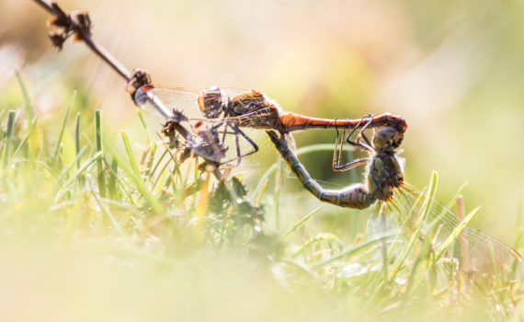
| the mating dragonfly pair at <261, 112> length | 3.1 in. |
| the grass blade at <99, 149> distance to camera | 4.8 in. |
